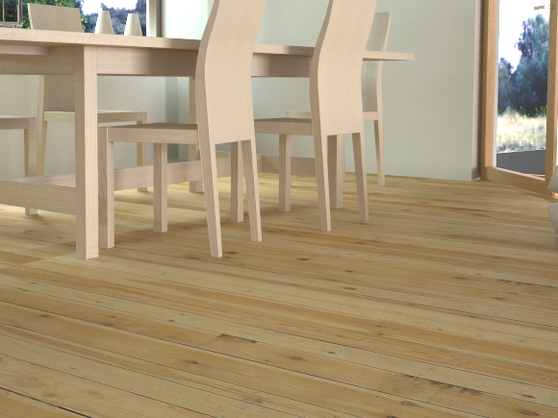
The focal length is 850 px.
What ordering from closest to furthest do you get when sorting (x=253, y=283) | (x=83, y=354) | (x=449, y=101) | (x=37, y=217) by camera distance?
(x=83, y=354), (x=253, y=283), (x=37, y=217), (x=449, y=101)

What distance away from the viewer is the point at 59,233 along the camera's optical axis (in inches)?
135

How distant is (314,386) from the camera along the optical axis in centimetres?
173

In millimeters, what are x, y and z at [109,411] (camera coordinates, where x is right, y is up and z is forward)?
(-310, -369, 1600)

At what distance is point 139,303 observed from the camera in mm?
2358

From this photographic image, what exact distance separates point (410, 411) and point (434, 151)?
3.92m

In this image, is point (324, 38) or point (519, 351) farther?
point (324, 38)

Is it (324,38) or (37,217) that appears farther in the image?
(37,217)

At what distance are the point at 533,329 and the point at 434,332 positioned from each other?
0.83 feet

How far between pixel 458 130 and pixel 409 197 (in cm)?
98

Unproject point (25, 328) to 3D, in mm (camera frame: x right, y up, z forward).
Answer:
(-617, -289, 2123)

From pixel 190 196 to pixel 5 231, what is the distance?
1.23 m

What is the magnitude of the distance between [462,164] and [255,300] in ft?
10.4

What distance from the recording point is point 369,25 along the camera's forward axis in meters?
3.62

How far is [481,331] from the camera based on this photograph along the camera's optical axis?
2.10m

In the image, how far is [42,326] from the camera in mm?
2140

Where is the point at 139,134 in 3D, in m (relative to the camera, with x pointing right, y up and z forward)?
(-0.49, 0.27, 3.01)

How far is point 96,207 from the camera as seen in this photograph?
2931mm

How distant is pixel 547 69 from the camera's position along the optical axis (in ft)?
14.6

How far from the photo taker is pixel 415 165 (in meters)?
5.47

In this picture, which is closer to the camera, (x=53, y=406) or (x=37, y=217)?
(x=53, y=406)

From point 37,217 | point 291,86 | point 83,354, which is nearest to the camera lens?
point 83,354

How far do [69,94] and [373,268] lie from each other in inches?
99.7
